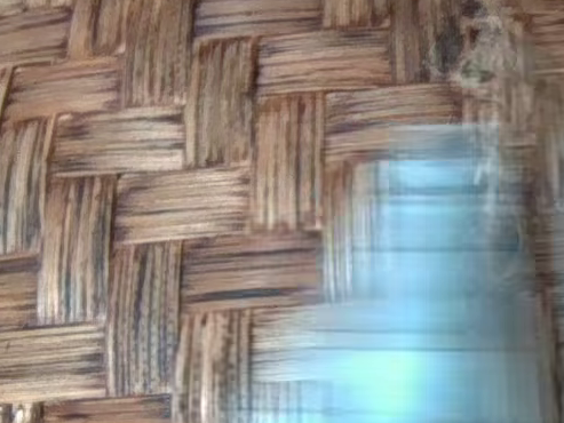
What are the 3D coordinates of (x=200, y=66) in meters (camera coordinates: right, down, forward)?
(-0.015, -0.028, 0.150)

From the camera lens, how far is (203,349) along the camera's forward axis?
136mm

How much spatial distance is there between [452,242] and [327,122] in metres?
0.036

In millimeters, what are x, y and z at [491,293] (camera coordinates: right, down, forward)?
(27, 11, 94)

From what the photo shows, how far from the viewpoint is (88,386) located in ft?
0.460

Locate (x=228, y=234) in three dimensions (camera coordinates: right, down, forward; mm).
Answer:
(-9, 4, 139)

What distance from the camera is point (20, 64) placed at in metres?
0.162

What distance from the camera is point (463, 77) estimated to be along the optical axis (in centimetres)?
13.3

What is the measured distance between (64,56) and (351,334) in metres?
0.080

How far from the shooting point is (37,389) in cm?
14.3

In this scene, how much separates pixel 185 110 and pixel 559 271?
8.1 cm

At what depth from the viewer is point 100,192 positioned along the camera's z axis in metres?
0.147

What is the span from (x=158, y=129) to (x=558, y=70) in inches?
2.97

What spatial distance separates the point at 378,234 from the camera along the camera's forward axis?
13.1cm

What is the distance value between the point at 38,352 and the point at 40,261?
0.64 inches

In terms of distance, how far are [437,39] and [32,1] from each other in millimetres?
86

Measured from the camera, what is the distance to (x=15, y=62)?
163 millimetres

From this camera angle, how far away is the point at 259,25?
149 mm
